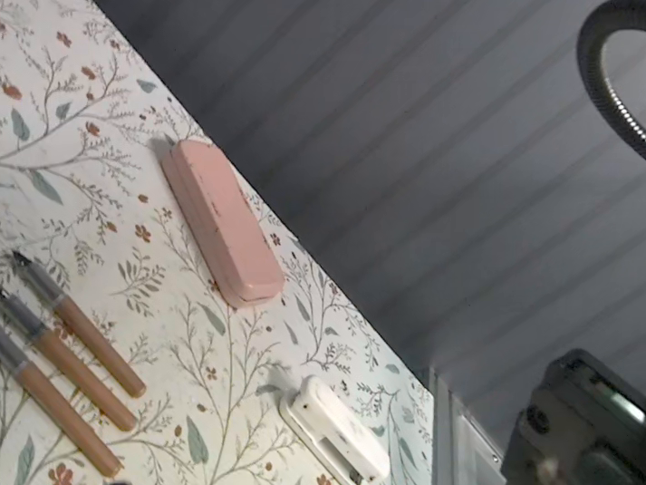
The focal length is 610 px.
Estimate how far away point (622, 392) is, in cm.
16.9
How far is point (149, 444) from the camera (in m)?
0.394
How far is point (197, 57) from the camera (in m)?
0.742
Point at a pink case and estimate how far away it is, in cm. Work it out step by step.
Position in the image: (198, 169)
Edges: (183, 141), (261, 303)
Span in the image = sqrt((261 - 183)^2 + (303 - 141)^2) = 180 px
True span ≈ 16.6 cm
Depth = focal length * true span / span in the image = 610 * 16.6 / 180 = 56.3 cm
